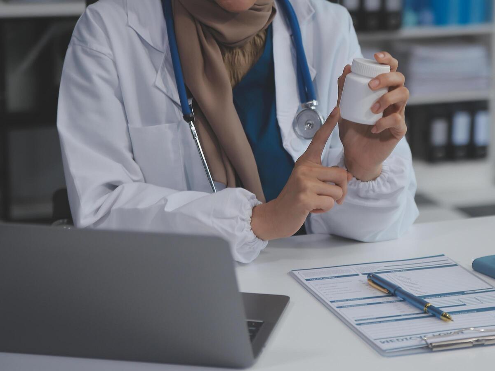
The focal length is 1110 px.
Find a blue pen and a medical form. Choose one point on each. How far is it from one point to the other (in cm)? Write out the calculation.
Blue pen: at (405, 296), depth ~ 146.7 cm
Medical form: at (410, 320), depth ~ 142.1 cm
Gap in the image plane ~ 2.7 cm
Depth gap = 146.7 - 142.1 = 4.6 cm
Total distance = sqrt(gap in the image plane**2 + depth gap**2) = sqrt(2.7**2 + 4.6**2) = 5.3 cm
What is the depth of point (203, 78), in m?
1.924
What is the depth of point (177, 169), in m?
1.914
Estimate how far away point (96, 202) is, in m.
1.727
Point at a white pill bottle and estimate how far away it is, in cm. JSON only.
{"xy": [361, 92], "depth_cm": 153.6}
